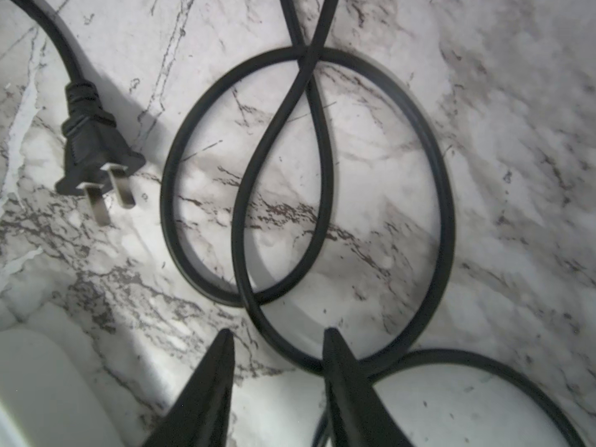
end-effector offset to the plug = 0.06 m left, then 0.05 m up, then 0.03 m forward
